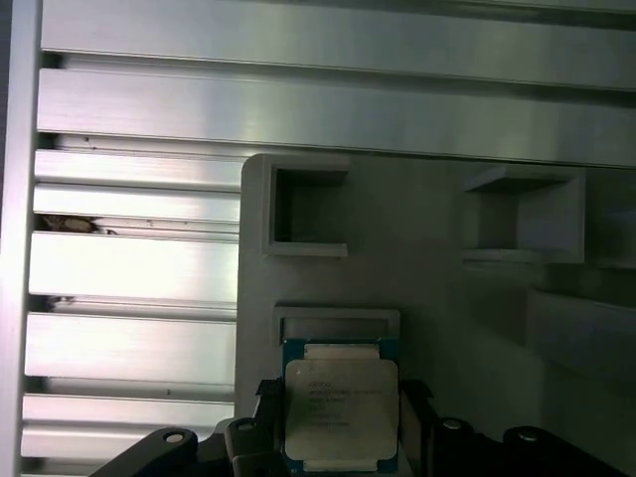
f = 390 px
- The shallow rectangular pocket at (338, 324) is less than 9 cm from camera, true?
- No
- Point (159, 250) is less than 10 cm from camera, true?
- No
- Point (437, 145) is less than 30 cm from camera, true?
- Yes
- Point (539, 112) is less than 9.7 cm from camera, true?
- No
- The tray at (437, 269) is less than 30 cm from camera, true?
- Yes
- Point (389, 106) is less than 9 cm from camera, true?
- No
